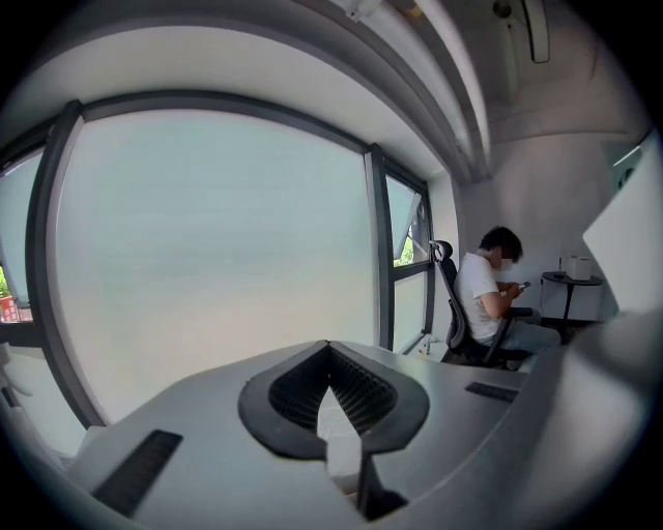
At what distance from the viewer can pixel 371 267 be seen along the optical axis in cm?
94.6

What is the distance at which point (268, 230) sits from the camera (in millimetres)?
576

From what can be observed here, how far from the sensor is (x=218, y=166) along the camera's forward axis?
1.462 feet

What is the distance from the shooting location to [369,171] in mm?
896

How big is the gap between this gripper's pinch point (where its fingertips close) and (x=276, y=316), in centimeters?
54.7

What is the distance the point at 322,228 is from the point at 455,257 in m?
1.243

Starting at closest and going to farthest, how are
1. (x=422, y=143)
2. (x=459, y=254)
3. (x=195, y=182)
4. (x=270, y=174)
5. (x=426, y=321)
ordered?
(x=195, y=182), (x=270, y=174), (x=422, y=143), (x=459, y=254), (x=426, y=321)

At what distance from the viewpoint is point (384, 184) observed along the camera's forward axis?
895 mm

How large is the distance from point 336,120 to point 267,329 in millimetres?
1062

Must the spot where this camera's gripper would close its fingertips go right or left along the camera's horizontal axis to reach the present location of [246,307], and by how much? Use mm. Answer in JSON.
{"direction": "left", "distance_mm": 313}

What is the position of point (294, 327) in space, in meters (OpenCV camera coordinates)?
(-0.150, 0.269, 0.634)

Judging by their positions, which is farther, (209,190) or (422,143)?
(422,143)

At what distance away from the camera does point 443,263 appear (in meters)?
0.896

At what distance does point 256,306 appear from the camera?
1.779 ft

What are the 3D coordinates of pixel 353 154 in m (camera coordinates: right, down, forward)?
(0.155, -0.716, 0.879)

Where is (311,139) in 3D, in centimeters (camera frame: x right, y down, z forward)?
(-9.7, -66.7, 69.0)

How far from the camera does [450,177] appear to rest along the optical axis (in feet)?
3.759

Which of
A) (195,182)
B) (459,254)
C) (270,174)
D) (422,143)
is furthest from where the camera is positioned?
(459,254)

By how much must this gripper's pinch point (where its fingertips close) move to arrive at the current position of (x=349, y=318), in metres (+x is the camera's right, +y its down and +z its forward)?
(0.101, 0.241, 0.720)

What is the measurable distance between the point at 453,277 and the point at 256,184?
1.215 m

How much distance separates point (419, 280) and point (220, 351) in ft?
4.950

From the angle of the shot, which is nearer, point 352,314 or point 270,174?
point 270,174

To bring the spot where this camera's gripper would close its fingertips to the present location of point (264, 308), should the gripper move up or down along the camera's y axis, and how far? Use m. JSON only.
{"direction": "down", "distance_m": 0.115}

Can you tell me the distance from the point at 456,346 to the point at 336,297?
0.838 m

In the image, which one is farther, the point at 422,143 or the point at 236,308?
the point at 422,143

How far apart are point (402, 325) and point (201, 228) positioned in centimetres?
140.5

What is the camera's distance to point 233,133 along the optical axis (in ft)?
1.519
